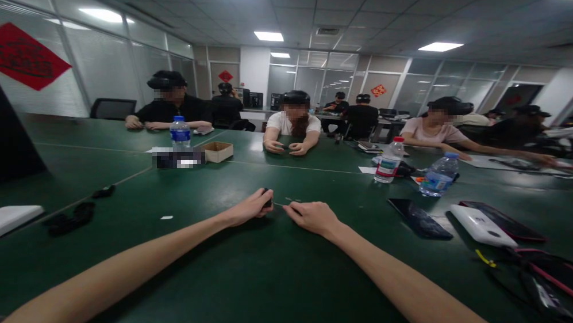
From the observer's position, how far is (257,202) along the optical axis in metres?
0.424

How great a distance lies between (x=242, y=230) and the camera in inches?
16.54

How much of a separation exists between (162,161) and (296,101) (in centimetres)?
91.9

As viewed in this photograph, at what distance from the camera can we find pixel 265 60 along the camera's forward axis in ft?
18.814

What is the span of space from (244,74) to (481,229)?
7.599 metres

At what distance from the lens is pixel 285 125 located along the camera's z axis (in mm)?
1348

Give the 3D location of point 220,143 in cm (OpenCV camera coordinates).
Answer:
(-31.6, -11.6, 87.8)

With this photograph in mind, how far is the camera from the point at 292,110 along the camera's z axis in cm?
127.2

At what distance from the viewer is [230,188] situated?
1.984ft

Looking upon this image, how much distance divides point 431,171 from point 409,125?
111.0 centimetres

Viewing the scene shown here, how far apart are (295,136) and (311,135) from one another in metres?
0.196

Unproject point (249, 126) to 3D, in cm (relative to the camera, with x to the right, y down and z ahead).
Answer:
(-76.3, -96.3, 367.9)

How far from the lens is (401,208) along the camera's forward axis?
0.549 metres

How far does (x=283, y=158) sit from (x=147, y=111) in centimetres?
142.7

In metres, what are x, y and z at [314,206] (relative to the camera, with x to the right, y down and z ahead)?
(0.063, 0.130, 0.423)

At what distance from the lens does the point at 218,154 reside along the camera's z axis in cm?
76.2

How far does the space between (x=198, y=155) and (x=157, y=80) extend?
1.169m

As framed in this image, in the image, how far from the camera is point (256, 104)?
13.255 ft
